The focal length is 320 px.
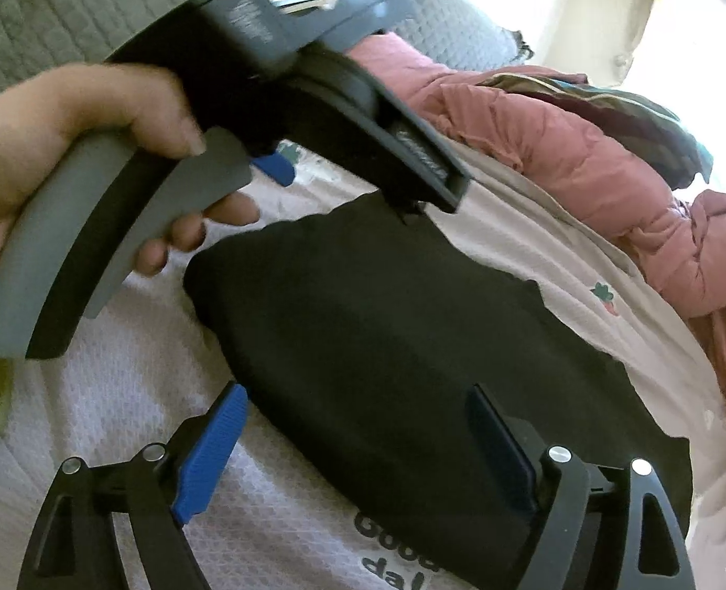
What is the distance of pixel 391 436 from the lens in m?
0.12

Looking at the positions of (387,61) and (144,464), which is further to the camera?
(387,61)

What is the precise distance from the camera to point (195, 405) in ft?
0.38

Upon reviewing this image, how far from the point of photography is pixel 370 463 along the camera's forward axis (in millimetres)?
112

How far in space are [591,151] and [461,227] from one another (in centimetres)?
32.6

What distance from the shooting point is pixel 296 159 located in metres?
0.33

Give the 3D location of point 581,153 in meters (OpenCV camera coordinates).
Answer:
(0.353, -0.229, 0.394)

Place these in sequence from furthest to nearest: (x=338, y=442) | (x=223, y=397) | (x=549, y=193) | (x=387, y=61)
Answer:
(x=387, y=61) → (x=549, y=193) → (x=338, y=442) → (x=223, y=397)

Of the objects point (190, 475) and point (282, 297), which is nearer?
point (190, 475)

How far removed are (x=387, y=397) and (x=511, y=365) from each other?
101mm

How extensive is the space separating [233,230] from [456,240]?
0.675 feet

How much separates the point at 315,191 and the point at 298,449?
0.23 metres

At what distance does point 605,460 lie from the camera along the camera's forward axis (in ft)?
0.51

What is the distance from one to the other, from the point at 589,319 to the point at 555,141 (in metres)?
0.30

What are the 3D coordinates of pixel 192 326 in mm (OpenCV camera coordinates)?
(-84, 15, 142)

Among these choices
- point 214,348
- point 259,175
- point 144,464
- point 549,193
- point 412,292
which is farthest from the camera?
point 549,193

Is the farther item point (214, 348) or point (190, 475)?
point (214, 348)

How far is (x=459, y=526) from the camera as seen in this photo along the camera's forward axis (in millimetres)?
101

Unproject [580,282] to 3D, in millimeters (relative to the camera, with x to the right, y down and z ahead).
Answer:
(259, -16, 321)

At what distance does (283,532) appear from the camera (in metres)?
0.09

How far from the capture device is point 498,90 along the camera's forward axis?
44.8cm

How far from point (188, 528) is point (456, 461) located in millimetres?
110

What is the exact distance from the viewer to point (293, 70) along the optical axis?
75 millimetres
